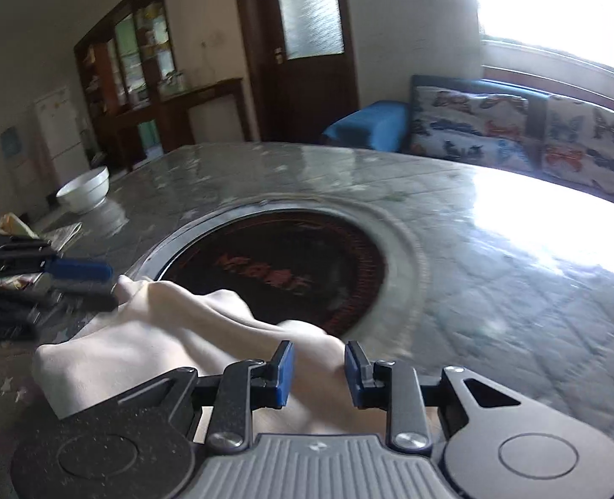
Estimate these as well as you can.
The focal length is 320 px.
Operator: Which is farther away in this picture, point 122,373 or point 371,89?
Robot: Point 371,89.
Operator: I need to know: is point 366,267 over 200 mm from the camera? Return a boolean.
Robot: True
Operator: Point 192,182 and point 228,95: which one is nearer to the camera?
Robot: Point 192,182.
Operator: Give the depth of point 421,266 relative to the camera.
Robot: 268 mm.
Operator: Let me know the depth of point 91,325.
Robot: 227 mm.
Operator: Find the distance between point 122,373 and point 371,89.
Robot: 1988 mm.
